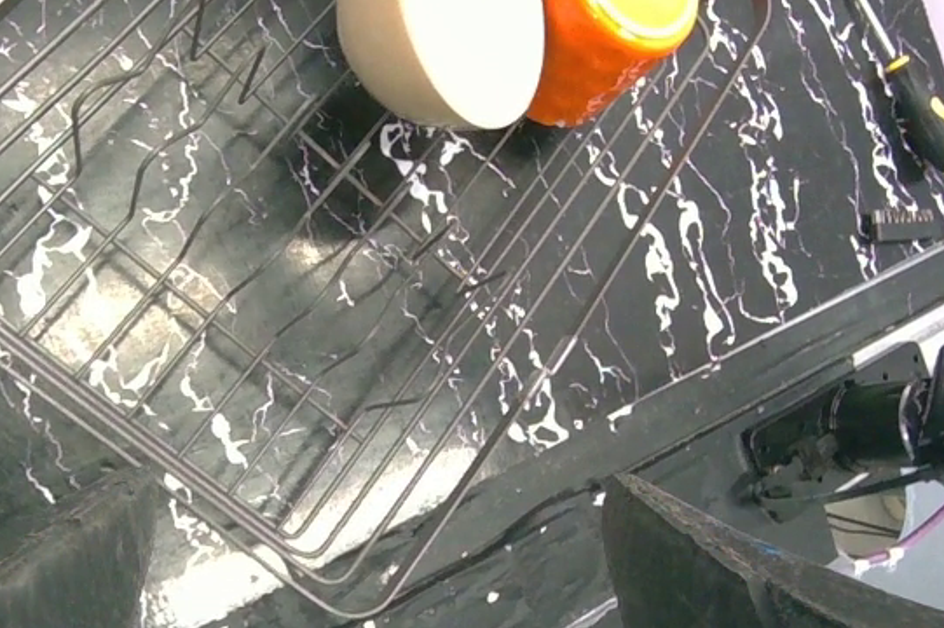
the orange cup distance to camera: 0.367 m
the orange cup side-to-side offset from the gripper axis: right by 0.116 m
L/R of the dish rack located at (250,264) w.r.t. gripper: left
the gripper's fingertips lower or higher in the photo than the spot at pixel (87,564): higher
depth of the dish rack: 0.405 m
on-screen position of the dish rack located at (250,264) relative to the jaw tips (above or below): above
